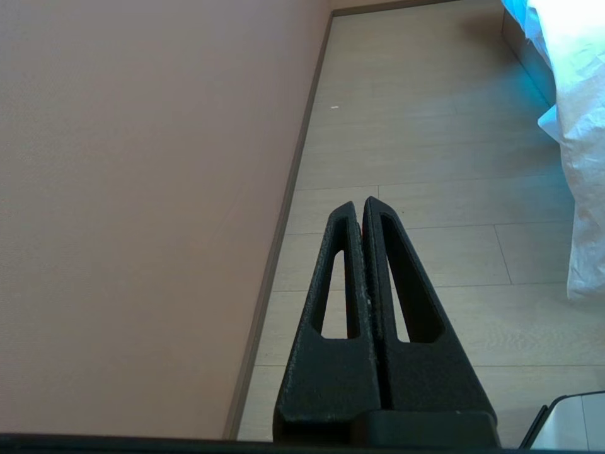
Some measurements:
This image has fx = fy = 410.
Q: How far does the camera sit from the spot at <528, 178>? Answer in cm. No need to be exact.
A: 110cm
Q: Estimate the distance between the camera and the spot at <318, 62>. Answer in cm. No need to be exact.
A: 174cm
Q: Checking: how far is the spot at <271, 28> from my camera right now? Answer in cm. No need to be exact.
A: 106cm
